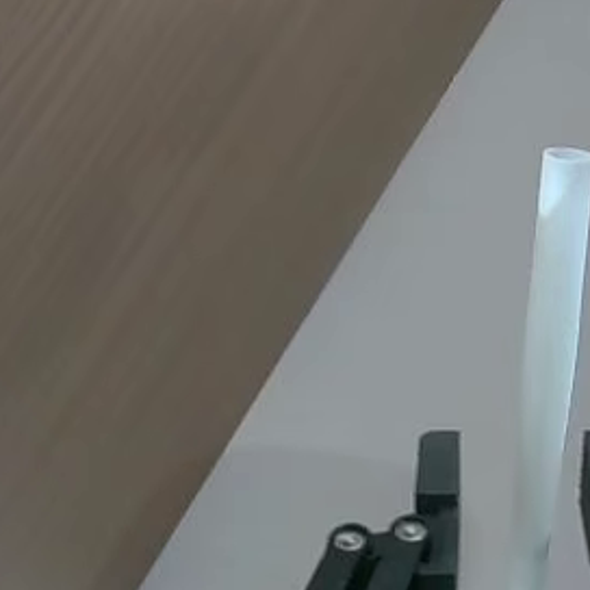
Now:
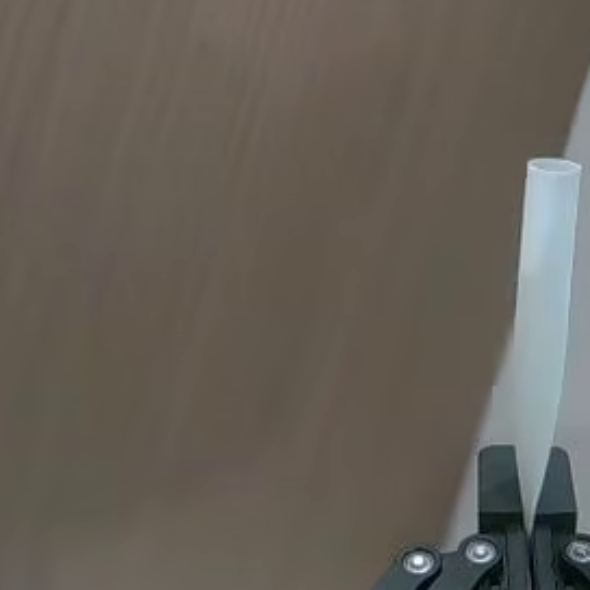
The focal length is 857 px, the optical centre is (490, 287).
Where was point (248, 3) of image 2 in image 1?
out of view
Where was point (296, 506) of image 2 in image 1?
[13, 475]
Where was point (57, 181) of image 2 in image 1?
out of view
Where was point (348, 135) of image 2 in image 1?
[192, 85]
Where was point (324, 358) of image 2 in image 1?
[94, 318]
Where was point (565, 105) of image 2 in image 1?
[408, 129]
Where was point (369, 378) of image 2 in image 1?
[137, 352]
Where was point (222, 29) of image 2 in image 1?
out of view
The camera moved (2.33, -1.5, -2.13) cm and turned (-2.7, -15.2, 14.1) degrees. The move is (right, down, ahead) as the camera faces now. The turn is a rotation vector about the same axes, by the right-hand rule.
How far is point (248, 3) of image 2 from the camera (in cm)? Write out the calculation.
Match in image 1: out of view, so can't triangulate
Depth by eye ≈ 40.8 cm
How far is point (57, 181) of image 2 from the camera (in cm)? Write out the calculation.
Match in image 1: out of view, so can't triangulate
Depth by eye ≈ 34.2 cm
